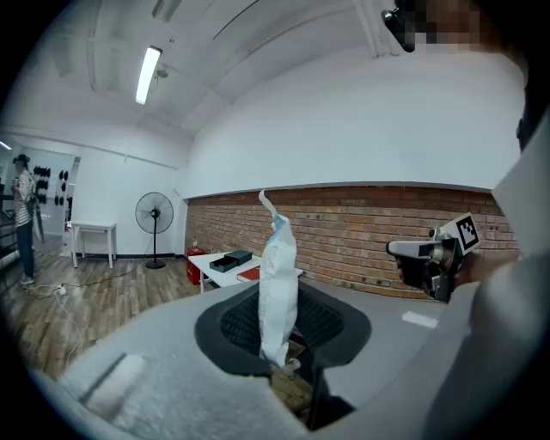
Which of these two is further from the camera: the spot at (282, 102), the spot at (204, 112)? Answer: the spot at (204, 112)
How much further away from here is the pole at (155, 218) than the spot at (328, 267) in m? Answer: approximately 1.1 metres
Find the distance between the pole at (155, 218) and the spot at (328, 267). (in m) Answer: approximately 3.0 metres
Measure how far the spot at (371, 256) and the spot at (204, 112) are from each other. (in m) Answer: approximately 3.4 metres
